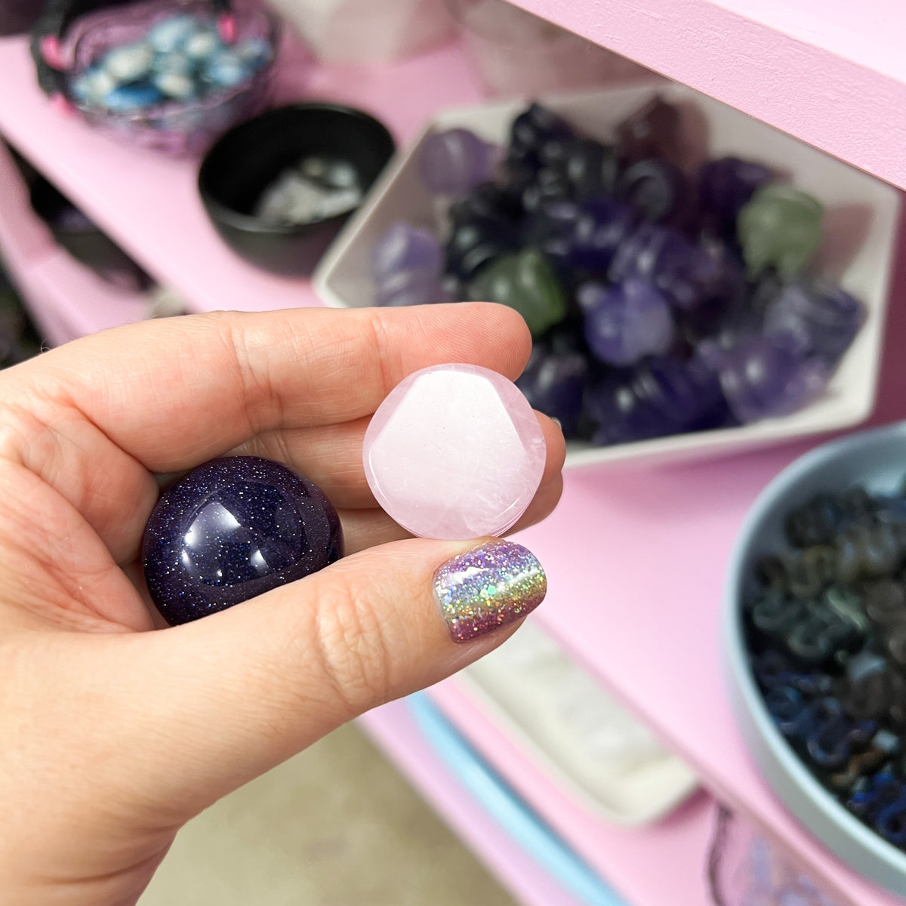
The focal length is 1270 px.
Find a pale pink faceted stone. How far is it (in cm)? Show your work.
Location: (454, 453)
Edge pixels: (364, 457), (545, 449)
Size in the image = √((545 − 364)² + (457 − 449)²) = 181 px
Physical size ≈ 2.5 cm
Depth = focal length × physical size / size in the image = 1270 × 2.5 / 181 = 17.5 cm
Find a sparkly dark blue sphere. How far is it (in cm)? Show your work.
Location: (235, 535)
Edge pixels: (145, 571), (328, 501)
Size in the image = √((328 − 145)² + (571 − 501)²) = 196 px
Physical size ≈ 2.6 cm
Depth = focal length × physical size / size in the image = 1270 × 2.6 / 196 = 16.8 cm
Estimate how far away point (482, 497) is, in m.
0.173
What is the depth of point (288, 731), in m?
0.151
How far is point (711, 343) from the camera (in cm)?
21.4
